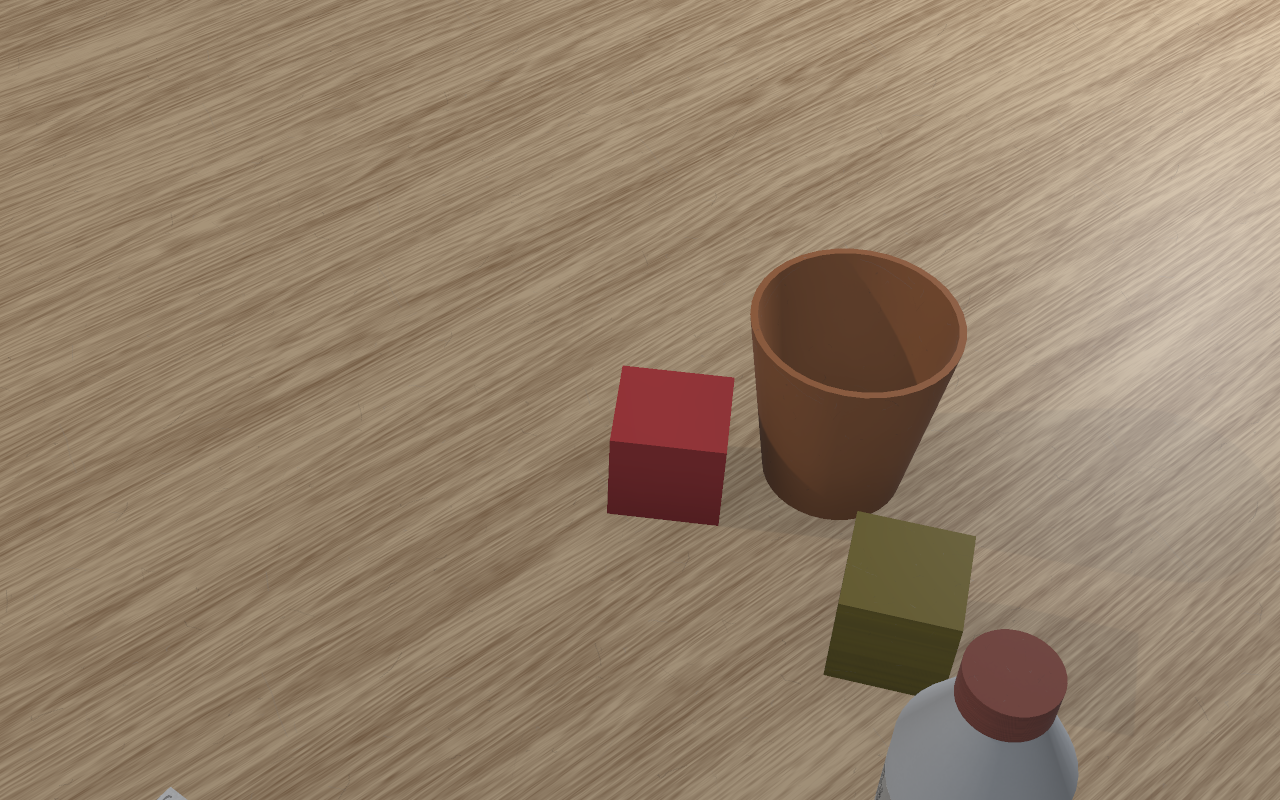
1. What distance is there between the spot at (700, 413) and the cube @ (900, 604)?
~0.118 meters.
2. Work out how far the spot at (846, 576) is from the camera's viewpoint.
~0.613 meters.
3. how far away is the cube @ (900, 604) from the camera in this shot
~0.605 meters.
